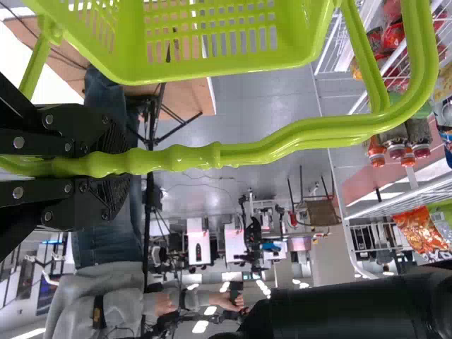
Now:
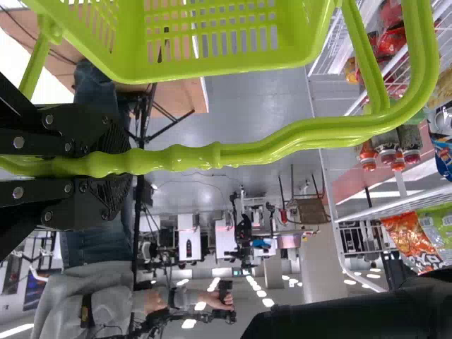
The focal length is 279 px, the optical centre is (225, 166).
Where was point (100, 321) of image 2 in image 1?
[112, 323]
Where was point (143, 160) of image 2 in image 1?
moved
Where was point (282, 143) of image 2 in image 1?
moved
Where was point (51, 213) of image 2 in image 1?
on the gripper
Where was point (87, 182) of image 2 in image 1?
on the gripper
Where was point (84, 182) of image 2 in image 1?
on the gripper
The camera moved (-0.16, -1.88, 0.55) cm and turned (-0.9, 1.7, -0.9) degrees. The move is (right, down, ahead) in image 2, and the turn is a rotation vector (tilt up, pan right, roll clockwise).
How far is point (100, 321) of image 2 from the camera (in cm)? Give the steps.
Same point in image 1: (112, 323)
Lens distortion: small
With the camera's turn undone = (112, 323) rotated by (0.9, -1.7, 0.9) degrees = (101, 317)
Shift in y = 317 - 321 = -4 px, too small to triangulate
Depth ≈ 104.6 cm
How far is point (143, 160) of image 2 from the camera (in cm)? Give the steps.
Same point in image 1: it moved, so can't triangulate
Depth ≈ 16.4 cm
